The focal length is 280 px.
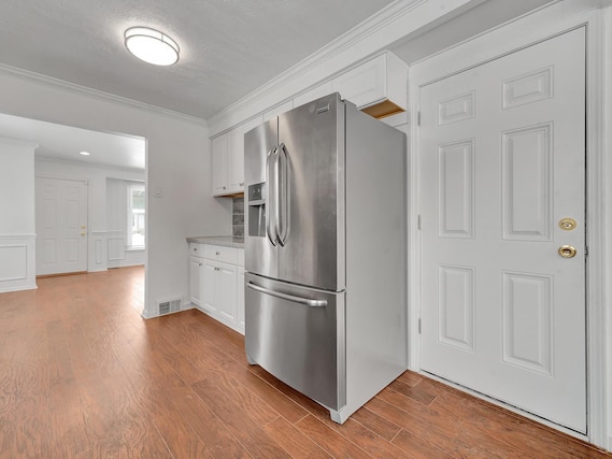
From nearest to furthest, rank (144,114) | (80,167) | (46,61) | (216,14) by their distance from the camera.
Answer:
(216,14)
(46,61)
(144,114)
(80,167)

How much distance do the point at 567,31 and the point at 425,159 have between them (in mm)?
908

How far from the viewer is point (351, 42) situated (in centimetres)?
198

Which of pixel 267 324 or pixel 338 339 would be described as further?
pixel 267 324

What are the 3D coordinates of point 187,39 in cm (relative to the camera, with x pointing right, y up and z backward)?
(-87, 139, -202)

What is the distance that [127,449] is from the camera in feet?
4.37

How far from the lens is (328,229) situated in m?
1.52

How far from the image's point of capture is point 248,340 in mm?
2109

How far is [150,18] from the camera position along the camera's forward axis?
5.98 ft

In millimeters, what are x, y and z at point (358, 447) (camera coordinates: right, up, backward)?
(255, -1066, -1364)

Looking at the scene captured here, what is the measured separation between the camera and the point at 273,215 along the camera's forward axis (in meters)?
1.77

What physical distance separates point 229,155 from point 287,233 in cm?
210

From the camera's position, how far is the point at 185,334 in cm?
273

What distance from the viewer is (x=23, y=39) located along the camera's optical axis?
1994 mm

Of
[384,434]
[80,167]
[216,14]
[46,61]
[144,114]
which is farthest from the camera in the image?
[80,167]

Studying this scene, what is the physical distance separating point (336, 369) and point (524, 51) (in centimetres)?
207

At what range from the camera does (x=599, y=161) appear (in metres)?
1.38

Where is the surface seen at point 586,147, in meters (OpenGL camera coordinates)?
(1.41, 0.41, -1.42)

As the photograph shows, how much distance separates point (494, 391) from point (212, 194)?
3.50 metres

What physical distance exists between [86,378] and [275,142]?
6.93ft

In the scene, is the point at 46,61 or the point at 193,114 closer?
the point at 46,61

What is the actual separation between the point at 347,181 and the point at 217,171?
2.56 m

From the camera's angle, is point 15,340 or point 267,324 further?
point 15,340
